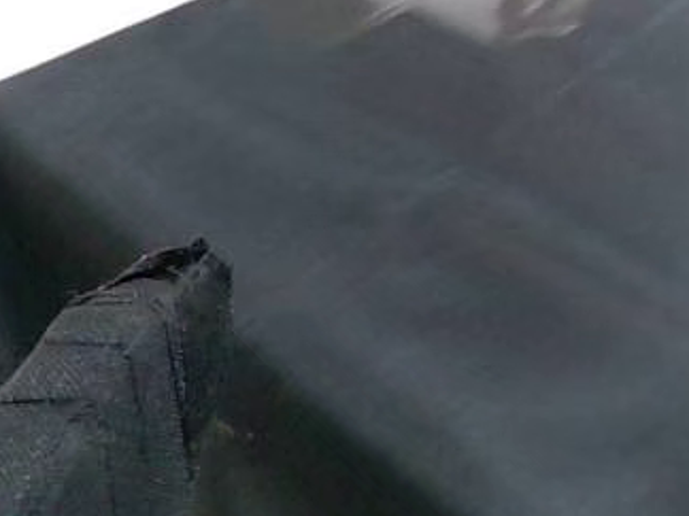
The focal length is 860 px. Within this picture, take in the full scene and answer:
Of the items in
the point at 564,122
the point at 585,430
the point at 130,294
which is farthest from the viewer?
the point at 564,122

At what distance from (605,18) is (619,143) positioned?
0.087 m

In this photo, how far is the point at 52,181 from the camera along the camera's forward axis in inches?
10.62

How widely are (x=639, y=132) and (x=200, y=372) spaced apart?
8.10 inches

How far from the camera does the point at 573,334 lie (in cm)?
20.5

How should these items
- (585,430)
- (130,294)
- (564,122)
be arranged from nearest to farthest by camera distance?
1. (130,294)
2. (585,430)
3. (564,122)

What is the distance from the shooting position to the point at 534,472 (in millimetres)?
179

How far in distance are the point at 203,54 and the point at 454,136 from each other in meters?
0.109

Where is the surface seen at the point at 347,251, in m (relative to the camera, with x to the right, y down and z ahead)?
(0.001, -0.002, 0.234)

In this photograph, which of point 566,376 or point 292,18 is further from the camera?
point 292,18

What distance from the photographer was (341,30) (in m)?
0.330

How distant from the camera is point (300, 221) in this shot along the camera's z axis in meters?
0.245

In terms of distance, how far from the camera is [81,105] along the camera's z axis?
0.987ft

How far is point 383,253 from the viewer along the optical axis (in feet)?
0.761

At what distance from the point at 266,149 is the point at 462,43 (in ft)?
0.305

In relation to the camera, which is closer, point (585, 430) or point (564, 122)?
point (585, 430)

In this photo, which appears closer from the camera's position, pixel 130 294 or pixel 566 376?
pixel 130 294

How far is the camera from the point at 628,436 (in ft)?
0.597

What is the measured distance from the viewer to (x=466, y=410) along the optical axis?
0.629 feet

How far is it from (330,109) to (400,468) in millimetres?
142

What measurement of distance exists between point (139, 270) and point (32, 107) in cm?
22.7

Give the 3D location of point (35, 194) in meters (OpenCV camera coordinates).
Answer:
(-0.095, -0.020, 0.275)

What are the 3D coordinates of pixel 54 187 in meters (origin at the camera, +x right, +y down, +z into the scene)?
(-0.087, -0.022, 0.268)
